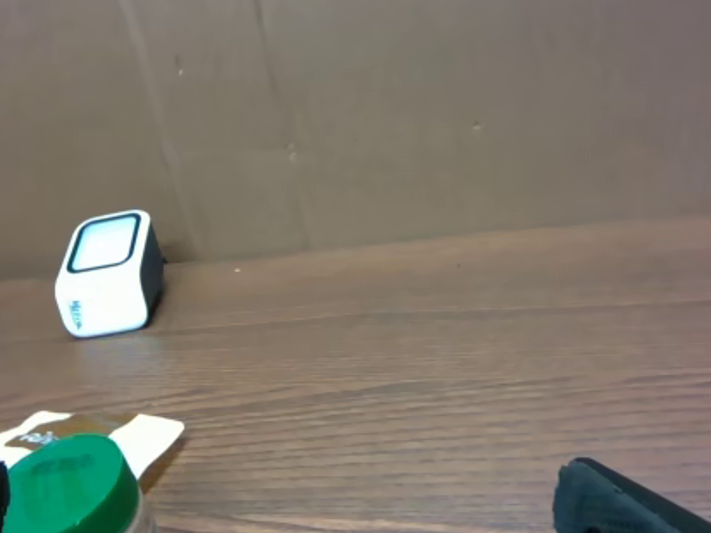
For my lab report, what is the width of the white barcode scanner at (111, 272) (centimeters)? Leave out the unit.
12
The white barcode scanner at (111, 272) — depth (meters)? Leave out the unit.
0.55
